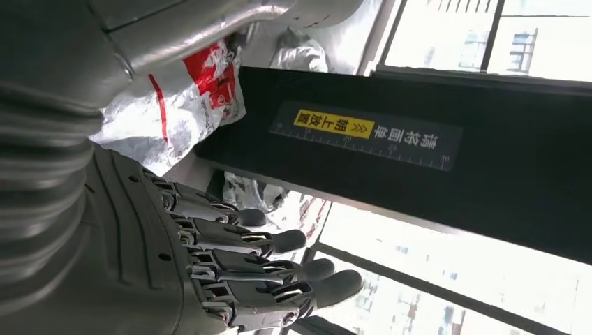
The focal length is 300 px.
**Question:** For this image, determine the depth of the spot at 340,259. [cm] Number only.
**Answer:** 271.4

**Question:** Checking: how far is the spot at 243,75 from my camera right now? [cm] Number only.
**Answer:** 45.7

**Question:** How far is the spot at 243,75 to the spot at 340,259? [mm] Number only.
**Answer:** 2496

